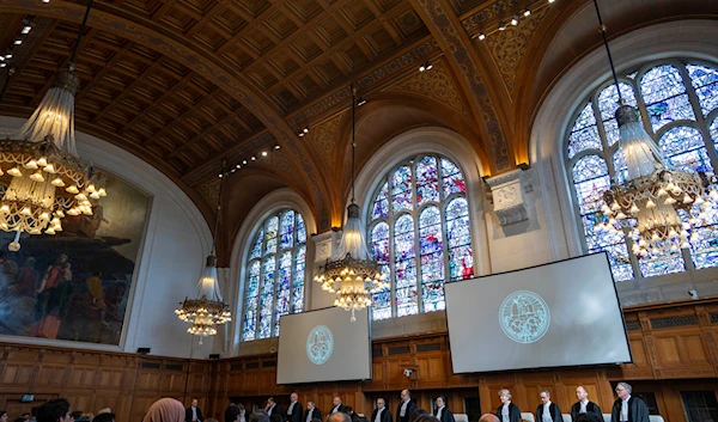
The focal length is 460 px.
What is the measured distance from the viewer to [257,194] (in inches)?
626

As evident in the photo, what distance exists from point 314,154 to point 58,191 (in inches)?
287

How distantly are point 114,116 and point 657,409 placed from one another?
582 inches

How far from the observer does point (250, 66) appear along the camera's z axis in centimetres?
1130

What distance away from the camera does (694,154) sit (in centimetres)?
817

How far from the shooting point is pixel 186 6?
32.3 ft

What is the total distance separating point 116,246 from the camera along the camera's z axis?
13.7m

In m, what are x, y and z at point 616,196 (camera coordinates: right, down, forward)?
(3.18, -0.18, 5.69)

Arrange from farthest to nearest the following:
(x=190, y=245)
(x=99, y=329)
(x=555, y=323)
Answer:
1. (x=190, y=245)
2. (x=99, y=329)
3. (x=555, y=323)

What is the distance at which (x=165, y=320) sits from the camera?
1419 cm

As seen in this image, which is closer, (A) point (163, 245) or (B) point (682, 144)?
(B) point (682, 144)

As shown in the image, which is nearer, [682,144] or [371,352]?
[682,144]

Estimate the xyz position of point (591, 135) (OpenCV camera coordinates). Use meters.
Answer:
(4.82, -1.56, 9.57)

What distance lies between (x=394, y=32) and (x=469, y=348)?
6862mm

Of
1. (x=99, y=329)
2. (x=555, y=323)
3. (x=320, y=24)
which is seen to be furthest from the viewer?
(x=99, y=329)

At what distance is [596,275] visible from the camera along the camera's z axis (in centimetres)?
799

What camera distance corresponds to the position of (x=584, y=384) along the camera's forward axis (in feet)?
25.8

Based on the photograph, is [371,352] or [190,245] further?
[190,245]

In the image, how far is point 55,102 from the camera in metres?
5.95

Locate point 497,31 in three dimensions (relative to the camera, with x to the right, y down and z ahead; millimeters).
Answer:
(2842, -3691, 9492)

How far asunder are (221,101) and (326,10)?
4.48m

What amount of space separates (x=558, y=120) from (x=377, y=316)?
6.14m

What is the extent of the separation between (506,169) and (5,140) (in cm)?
863
